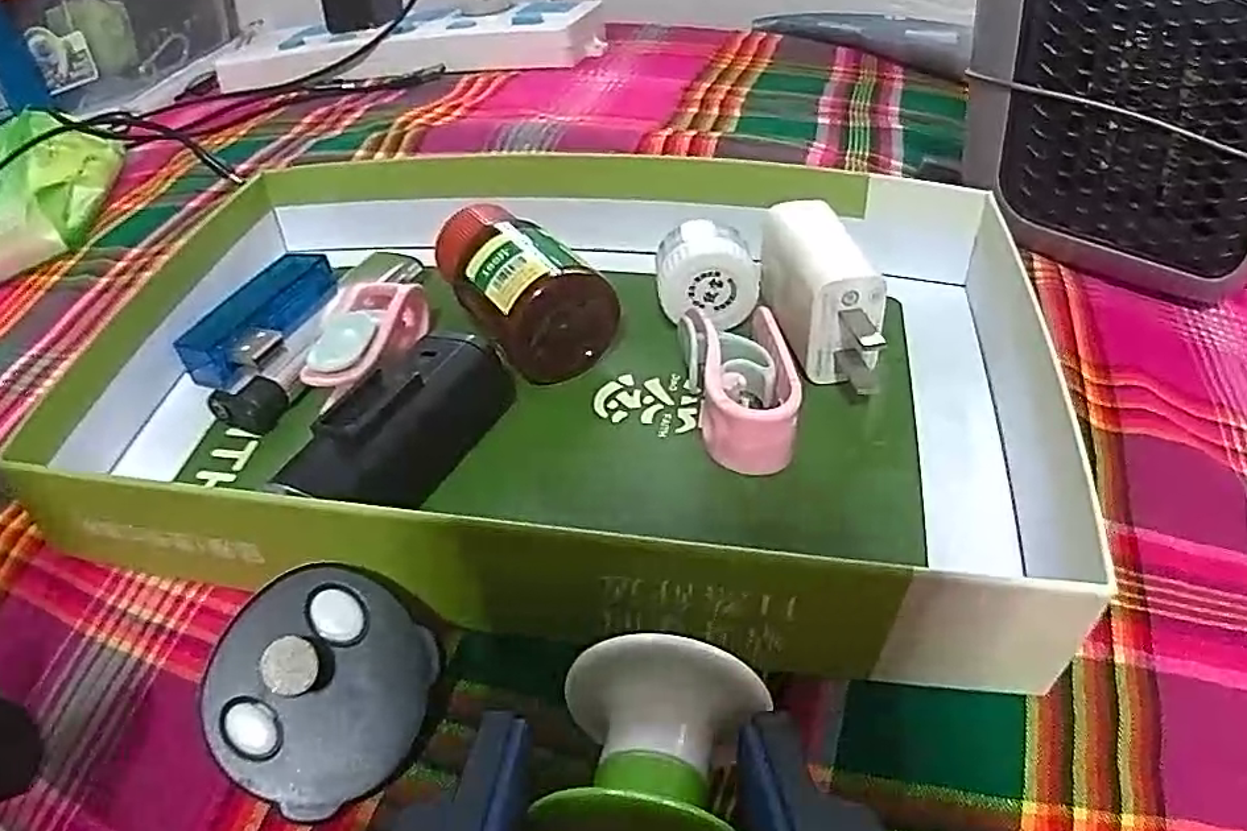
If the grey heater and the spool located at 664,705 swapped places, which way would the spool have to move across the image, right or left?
Right.
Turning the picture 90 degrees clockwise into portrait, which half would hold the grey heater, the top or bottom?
Bottom.
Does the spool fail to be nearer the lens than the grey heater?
No.
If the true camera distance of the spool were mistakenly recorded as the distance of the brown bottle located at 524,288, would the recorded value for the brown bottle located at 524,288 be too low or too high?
Too low.
